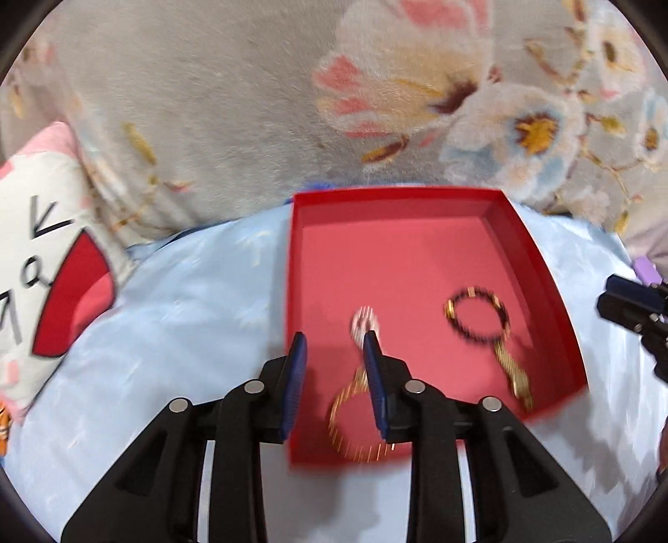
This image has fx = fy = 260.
Distance of pixel 360,418 relative to pixel 393,488?
Options: 0.029 metres | 0.064 metres | 0.013 metres | 0.006 metres
Answer: 0.064 metres
Which has more distance from the camera: pixel 504,355 or pixel 393,488?
Options: pixel 393,488 | pixel 504,355
Answer: pixel 504,355
between pixel 360,55 and pixel 462,188 which is further from camera
Options: pixel 462,188 | pixel 360,55
Answer: pixel 462,188
Pixel 133,280 vs pixel 360,418: is the first one farther from the camera?
Options: No | Yes
Answer: Yes
Estimate depth: pixel 134,191.
Options: 0.127 metres | 0.274 metres
Answer: 0.274 metres
Distance, pixel 462,188 to pixel 134,191?
Options: 0.302 metres | 0.883 metres | 0.432 metres | 0.618 metres
Answer: 0.432 metres
